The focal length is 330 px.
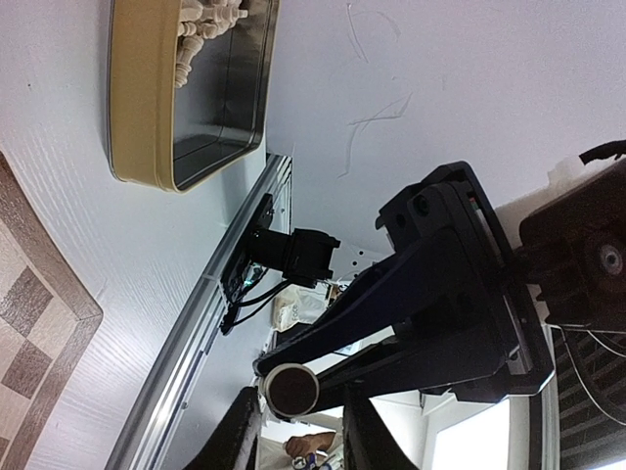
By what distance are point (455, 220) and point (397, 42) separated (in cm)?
42.7

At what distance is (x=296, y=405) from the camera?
8.8 cm

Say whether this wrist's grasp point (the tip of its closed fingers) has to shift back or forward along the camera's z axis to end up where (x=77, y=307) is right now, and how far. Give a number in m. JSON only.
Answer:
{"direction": "forward", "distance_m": 0.083}

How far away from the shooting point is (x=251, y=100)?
34.9 cm

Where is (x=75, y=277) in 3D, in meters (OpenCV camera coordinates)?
(-0.142, 0.030, 0.172)

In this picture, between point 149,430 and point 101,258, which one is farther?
point 149,430

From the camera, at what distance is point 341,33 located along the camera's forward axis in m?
0.439

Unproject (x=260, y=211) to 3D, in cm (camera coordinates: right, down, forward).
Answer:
(-7.4, -3.1, 56.5)

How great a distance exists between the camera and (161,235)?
0.310 meters

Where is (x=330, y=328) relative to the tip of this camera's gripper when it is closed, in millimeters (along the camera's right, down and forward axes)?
(9, -21, 9)

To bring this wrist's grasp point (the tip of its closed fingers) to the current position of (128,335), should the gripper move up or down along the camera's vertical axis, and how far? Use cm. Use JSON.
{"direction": "down", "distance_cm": 4.8}

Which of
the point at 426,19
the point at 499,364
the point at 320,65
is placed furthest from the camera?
the point at 320,65

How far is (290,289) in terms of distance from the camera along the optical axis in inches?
34.92

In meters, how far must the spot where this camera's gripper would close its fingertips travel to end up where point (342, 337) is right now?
0.024

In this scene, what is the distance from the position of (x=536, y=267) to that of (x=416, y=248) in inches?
1.61

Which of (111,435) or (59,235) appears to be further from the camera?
(111,435)

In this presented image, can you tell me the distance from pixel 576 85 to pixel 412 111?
0.291 metres

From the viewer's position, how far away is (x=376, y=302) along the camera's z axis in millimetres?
103

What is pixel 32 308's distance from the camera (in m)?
0.138

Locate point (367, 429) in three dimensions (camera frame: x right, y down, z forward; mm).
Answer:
(15, 47, 68)

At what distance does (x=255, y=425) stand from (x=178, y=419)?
1.286 feet

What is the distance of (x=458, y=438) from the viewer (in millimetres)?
3057

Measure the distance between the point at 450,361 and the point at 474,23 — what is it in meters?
0.477

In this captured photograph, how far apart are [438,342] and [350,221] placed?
0.627 metres

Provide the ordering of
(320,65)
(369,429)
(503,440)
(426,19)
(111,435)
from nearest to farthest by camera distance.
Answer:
(369,429) < (111,435) < (426,19) < (320,65) < (503,440)

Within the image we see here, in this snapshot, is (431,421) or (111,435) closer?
(111,435)

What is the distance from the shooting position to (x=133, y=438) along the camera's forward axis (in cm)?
29.2
